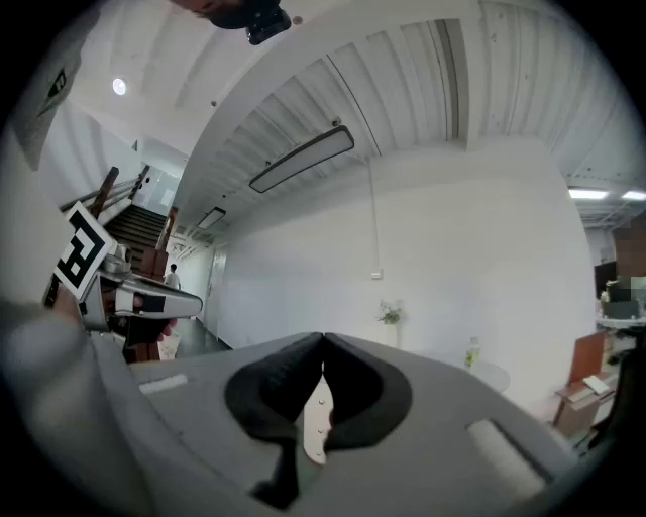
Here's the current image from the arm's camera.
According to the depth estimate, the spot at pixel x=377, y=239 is 1.22 m from the camera.
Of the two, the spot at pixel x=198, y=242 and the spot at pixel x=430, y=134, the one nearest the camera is the spot at pixel x=430, y=134.
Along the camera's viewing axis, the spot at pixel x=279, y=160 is 1.19 m out.
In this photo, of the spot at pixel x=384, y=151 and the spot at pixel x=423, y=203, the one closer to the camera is the spot at pixel x=423, y=203.
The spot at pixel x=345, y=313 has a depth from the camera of 1.20 m.
